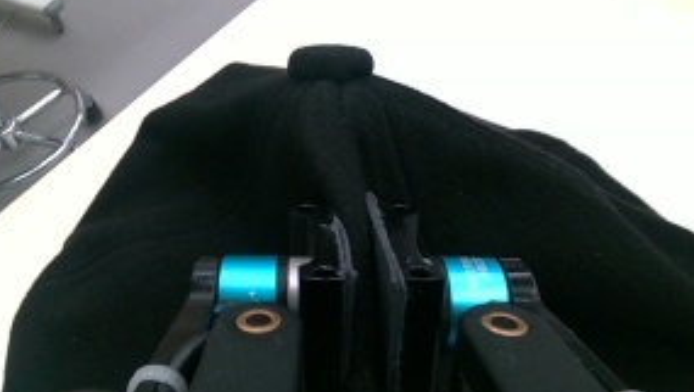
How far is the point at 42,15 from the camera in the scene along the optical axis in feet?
4.356

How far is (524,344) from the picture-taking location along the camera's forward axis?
0.224 feet

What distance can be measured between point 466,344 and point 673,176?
223 mm

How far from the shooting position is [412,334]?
0.267 feet

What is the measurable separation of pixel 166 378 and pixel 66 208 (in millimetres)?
219

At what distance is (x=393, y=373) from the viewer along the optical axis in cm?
8.5

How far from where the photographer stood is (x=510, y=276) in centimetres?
8.5

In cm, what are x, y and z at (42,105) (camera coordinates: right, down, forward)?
(-63.2, -18.8, 104.4)

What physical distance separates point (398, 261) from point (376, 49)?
236 millimetres

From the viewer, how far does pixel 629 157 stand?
0.257 meters

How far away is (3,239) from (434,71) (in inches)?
9.24

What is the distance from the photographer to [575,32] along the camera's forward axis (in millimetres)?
314

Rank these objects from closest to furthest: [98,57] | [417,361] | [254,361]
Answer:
[254,361] < [417,361] < [98,57]

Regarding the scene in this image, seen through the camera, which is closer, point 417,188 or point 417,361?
point 417,361

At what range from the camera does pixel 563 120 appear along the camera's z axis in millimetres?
270

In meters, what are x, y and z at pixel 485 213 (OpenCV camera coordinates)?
(0.034, 0.004, 0.135)

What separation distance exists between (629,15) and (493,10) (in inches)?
3.04

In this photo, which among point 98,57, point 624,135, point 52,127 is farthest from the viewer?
point 98,57

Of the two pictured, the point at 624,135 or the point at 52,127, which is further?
the point at 52,127

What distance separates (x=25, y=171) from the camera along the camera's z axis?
997mm

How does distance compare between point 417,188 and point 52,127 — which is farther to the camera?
point 52,127

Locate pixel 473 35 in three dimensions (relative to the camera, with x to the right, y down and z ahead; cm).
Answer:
(7.1, -9.1, 31.1)

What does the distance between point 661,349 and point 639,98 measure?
19.8cm
